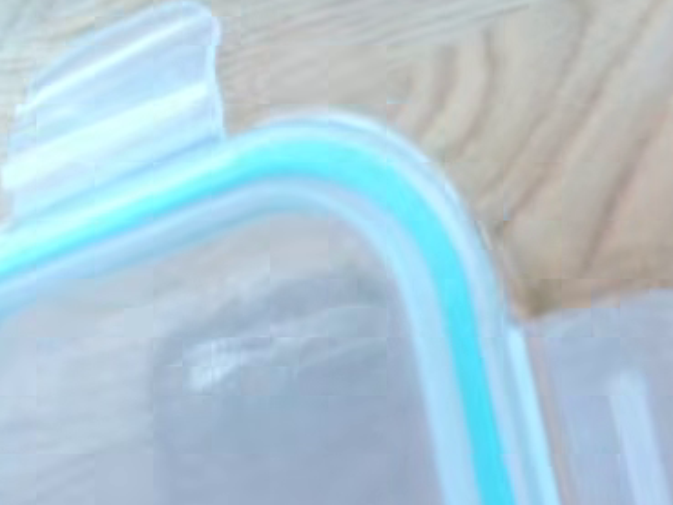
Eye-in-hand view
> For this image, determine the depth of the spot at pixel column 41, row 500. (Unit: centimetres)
about 19.6 centimetres
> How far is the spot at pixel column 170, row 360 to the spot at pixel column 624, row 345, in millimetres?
about 77 millimetres
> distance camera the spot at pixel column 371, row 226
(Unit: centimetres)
about 16.1 centimetres
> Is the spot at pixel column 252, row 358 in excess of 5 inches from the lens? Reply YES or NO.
YES
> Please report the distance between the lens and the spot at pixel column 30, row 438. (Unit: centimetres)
about 19.7 centimetres
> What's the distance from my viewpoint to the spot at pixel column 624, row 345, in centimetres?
about 14.2 centimetres
